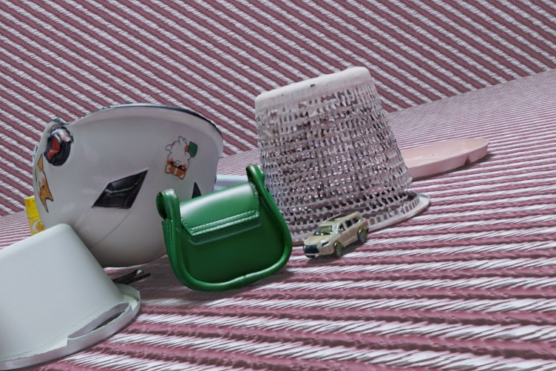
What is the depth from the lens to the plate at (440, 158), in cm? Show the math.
Opposite edges: (405, 166), (488, 147)
Real size across the line of sight: about 14.5 cm
Size in the image = sqrt((488 - 405)^2 + (166 - 147)^2) = 85 px
Focal length: about 680 px
Depth = focal length * real size / size in the image = 680 * 14.5 / 85 = 116.0 cm
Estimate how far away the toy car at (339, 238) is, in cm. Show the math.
Opposite edges: (304, 253), (367, 221)
Real size across the line of sight: about 7.8 cm
Size in the image = sqrt((367 - 304)^2 + (253 - 221)^2) = 71 px
Depth = focal length * real size / size in the image = 680 * 7.8 / 71 = 74.7 cm
